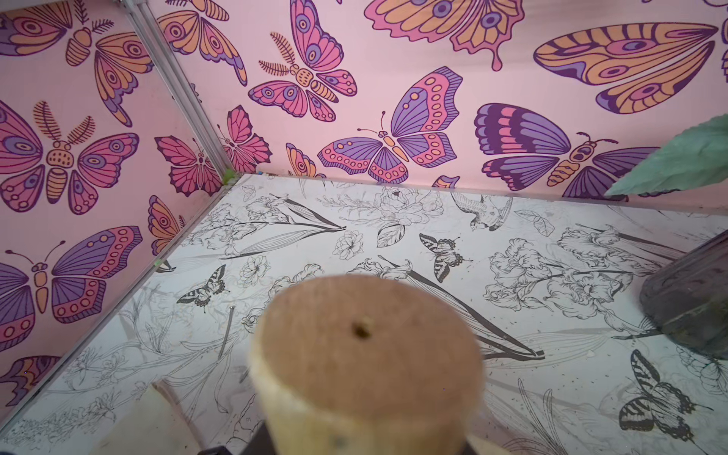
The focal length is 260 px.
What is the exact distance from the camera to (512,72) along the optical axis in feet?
1.310

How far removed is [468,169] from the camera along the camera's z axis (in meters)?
0.527

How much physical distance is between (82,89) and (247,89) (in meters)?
0.268

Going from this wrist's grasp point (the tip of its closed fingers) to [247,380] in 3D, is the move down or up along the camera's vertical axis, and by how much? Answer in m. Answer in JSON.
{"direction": "down", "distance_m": 0.144}

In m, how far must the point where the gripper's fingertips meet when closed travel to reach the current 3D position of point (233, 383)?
0.331

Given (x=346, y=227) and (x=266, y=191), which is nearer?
(x=346, y=227)

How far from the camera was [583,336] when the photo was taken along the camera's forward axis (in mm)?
321

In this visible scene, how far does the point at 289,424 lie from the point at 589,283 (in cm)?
46.1

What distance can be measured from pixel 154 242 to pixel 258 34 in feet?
1.551

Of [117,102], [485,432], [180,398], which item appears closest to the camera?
[485,432]

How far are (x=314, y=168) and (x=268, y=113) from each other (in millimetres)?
154

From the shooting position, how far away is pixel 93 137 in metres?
0.461

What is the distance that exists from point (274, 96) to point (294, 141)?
0.100 m

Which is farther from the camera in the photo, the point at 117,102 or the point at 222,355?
the point at 117,102

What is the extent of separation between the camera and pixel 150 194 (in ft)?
1.844

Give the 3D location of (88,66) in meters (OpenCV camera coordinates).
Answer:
(-0.469, -0.256, 0.445)

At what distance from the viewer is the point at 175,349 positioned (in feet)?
1.262

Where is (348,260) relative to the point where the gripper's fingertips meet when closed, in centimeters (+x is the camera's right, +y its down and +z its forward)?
(-1.7, 1.0, 35.5)

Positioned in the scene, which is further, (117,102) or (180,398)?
(117,102)

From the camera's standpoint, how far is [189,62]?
0.553 m

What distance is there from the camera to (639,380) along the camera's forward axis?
28.4 centimetres

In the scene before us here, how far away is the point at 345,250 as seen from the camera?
465 mm

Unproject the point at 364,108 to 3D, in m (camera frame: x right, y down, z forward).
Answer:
(0.014, -0.214, 0.508)

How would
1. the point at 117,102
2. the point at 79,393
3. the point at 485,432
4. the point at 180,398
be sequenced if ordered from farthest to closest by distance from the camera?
the point at 117,102 → the point at 79,393 → the point at 180,398 → the point at 485,432

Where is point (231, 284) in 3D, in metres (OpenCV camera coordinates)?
(-0.221, 0.100, 0.449)

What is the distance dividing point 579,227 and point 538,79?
0.235 meters

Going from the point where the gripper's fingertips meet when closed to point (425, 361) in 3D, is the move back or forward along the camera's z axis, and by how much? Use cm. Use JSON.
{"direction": "back", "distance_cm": 1.9}
